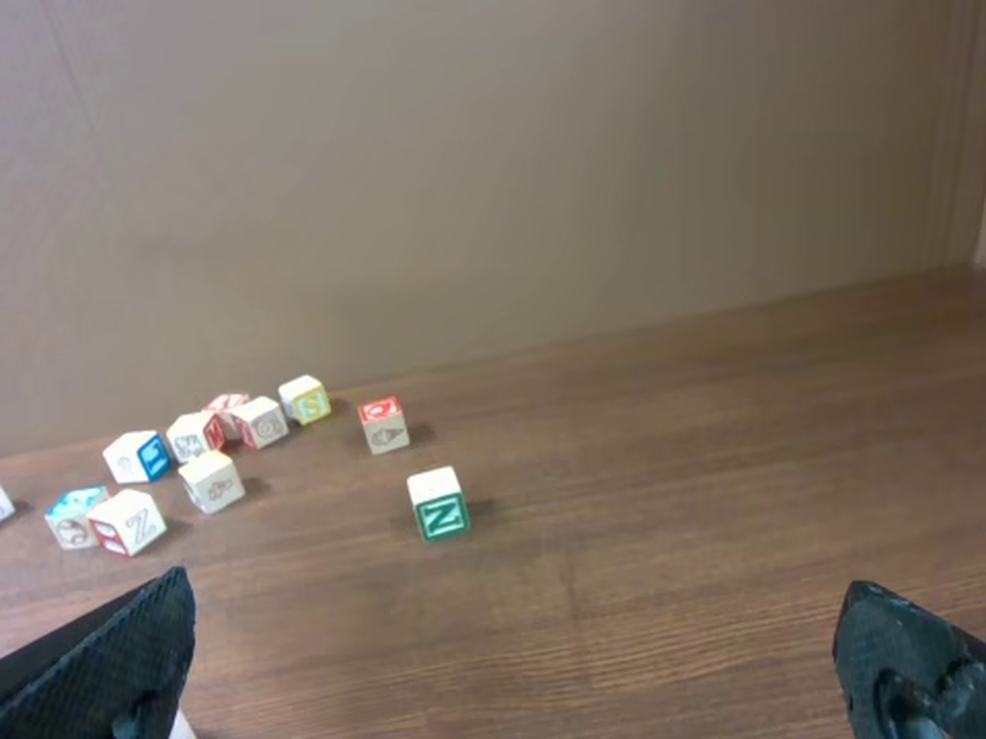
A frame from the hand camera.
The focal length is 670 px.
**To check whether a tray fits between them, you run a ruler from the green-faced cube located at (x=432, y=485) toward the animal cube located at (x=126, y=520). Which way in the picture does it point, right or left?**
left

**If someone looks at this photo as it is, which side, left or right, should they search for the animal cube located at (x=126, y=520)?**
left

